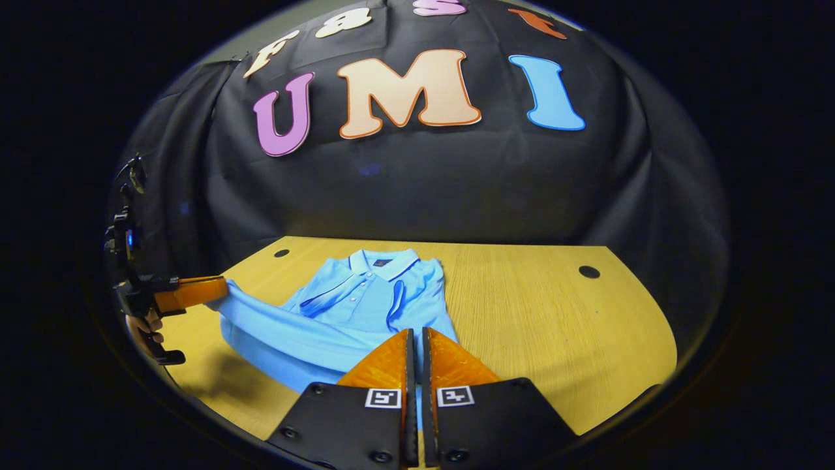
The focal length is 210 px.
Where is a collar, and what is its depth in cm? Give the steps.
Pixel: (404, 258)
Edges: (350, 265), (412, 264)
Size in the image = √((412 - 350)² + (265 - 264)²) = 62 px
True size ≈ 14.7 cm
Distance = focal length × true size / size in the image = 210 × 14.7 / 62 = 49.8 cm
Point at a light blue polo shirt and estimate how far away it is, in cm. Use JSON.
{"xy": [372, 294], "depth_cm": 37.7}
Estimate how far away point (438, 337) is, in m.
0.126
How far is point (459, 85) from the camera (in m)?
0.365
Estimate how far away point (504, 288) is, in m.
0.368
